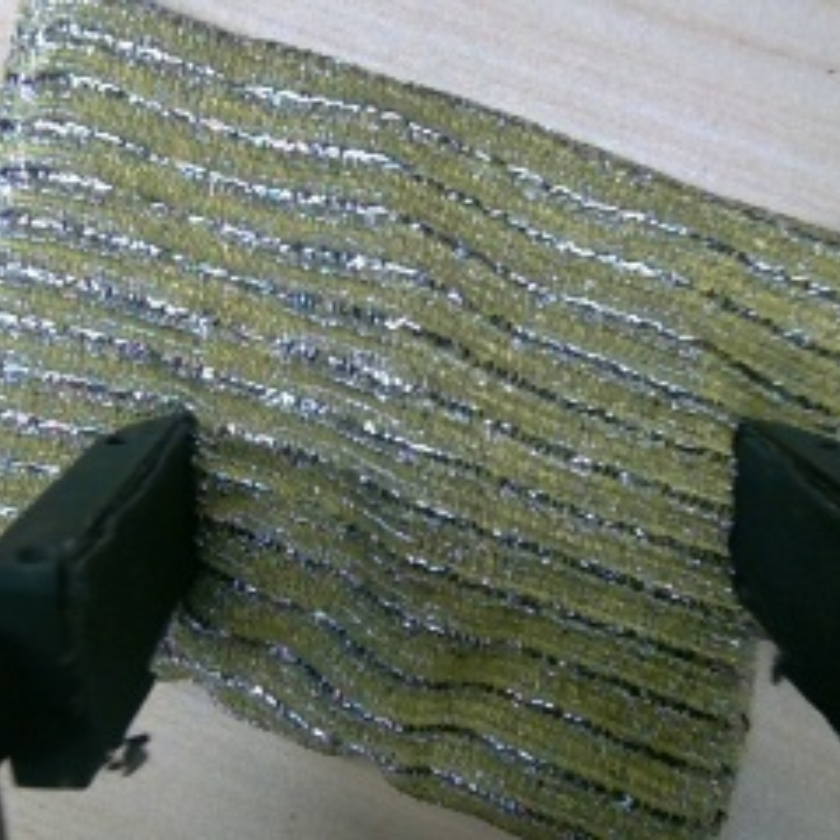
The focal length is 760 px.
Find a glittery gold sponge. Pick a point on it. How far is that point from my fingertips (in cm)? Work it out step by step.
Where the fingertips would meet: at (450, 463), depth ≈ 11.2 cm
Glittery gold sponge: at (467, 323), depth ≈ 10.6 cm
Forward = object depth - fingertip depth = 10.6 - 11.2 = -0.6 cm
Right of the fingertips ≈ 0.2 cm
Down from the fingertips ≈ -2.0 cm
Total distance = √(forward² + right² + down²) = √((-0.6)² + 0.2² + (-2.0)²) = 2.1 cm
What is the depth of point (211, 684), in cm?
10.6
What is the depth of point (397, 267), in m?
0.11
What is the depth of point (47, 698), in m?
0.07
